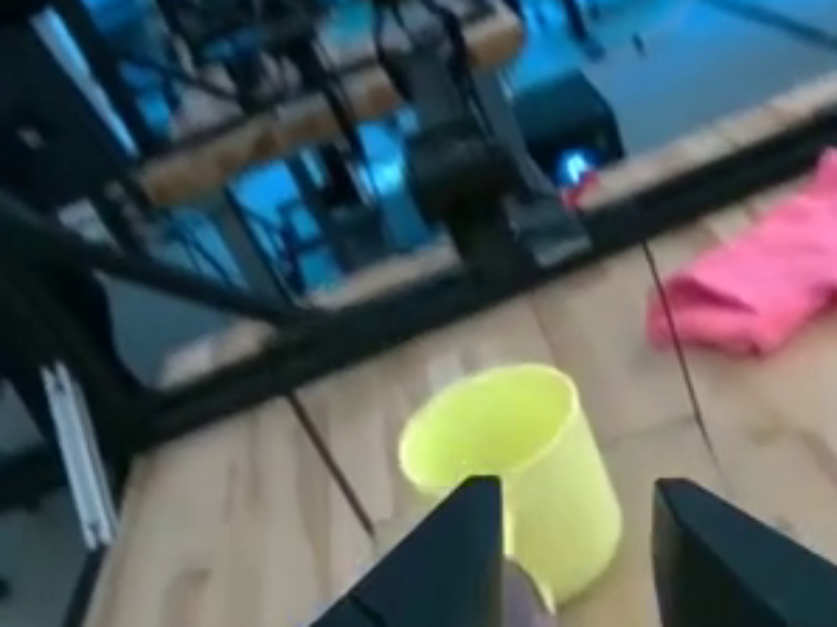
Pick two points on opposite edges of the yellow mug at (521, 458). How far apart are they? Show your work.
True size ≈ 11.1 cm
Endpoints: (444, 391), (617, 543)
Size in the image = √((617 - 444)² + (543 - 391)²) = 230 px
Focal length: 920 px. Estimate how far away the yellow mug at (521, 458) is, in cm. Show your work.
Depth = focal length · true size / size in the image = 920 · 11.1 / 230 = 44.4 cm
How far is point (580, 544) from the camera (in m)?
0.425
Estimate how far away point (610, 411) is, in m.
0.622
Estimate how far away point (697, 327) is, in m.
0.639
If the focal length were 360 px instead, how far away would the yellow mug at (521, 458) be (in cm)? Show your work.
Depth = focal length · true size / size in the image = 360 · 11.1 / 230 = 17.4 cm
